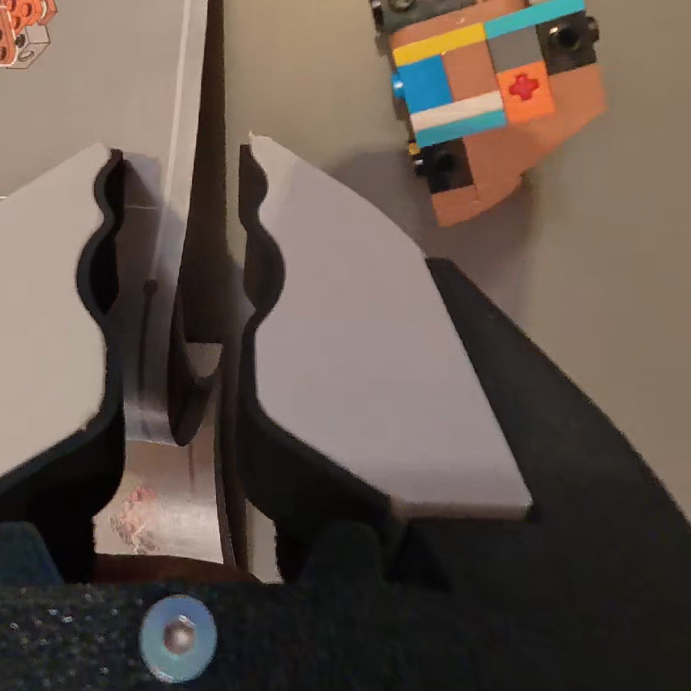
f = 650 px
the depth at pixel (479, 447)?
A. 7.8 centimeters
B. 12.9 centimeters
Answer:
A
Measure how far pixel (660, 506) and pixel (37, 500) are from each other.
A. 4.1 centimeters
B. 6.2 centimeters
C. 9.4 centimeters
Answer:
B
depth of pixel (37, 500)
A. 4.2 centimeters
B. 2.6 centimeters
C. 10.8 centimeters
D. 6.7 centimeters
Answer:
D
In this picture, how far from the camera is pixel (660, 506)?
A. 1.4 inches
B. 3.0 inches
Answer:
B
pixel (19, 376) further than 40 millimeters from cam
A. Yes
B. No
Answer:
A
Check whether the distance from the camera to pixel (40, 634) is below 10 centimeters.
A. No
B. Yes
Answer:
B
